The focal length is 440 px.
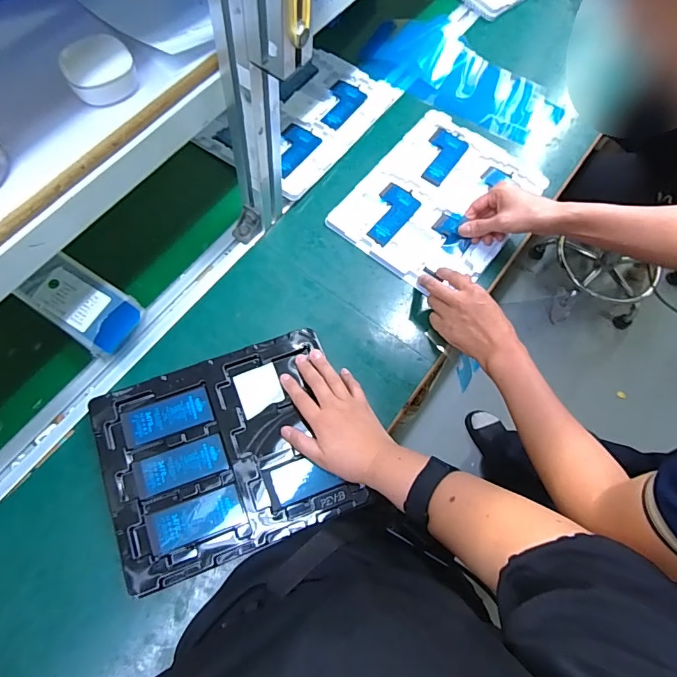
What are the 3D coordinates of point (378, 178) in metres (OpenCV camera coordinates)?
(0.059, -0.239, 0.669)

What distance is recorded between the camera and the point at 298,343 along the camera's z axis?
0.537 meters

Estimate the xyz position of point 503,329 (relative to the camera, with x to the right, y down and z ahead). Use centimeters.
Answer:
(19.7, -1.0, 53.4)

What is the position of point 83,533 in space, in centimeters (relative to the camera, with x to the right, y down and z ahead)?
(-27.5, 21.1, 45.1)

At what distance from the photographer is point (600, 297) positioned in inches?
58.61

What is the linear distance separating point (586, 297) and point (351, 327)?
1.180 m

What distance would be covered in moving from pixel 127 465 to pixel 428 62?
0.788 metres

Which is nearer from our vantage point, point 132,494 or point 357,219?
point 132,494

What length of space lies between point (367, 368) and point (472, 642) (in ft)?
1.177

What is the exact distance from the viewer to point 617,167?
107.2 cm

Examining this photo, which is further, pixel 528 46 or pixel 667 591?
pixel 528 46

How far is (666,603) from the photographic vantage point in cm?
24.2

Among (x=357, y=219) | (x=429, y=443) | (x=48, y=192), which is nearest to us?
(x=48, y=192)

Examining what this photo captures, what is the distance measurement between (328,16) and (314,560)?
0.588 metres

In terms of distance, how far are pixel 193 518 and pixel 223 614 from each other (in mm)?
119

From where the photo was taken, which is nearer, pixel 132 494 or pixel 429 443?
pixel 132 494

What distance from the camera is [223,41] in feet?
1.300

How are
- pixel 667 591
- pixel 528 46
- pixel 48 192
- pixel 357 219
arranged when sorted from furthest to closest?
pixel 528 46
pixel 357 219
pixel 48 192
pixel 667 591

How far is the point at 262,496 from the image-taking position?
1.535ft

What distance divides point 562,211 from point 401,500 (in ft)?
1.368

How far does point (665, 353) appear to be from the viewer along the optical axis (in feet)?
4.653

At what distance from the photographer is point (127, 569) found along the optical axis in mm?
430

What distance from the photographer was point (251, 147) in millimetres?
489
